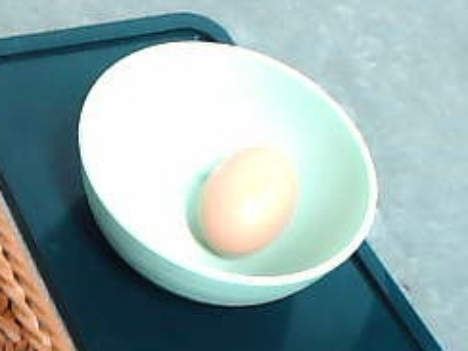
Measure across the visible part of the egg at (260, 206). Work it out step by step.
Physical span ≈ 4.4 cm
Edges: (208, 180), (289, 221)
Span in the image = sqrt((289 - 208)^2 + (221 - 180)^2) = 91 px
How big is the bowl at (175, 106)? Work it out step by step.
Physical span ≈ 13.6 cm
Edges: (83, 172), (374, 172)
Span in the image = 374 - 83 = 291 px
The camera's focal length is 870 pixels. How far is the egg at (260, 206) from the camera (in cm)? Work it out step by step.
Depth = focal length * physical span / span in the image = 870 * 4.4 / 91 = 42.1 cm
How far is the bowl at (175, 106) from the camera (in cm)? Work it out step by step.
Depth = focal length * physical span / span in the image = 870 * 13.6 / 291 = 40.7 cm
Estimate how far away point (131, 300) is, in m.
0.399
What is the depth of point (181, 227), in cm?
42.8
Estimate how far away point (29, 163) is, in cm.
42.8
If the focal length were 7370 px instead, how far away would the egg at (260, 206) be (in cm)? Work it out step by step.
Depth = focal length * physical span / span in the image = 7370 * 4.4 / 91 = 356.4 cm
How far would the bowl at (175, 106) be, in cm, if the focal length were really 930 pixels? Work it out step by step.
Depth = focal length * physical span / span in the image = 930 * 13.6 / 291 = 43.5 cm
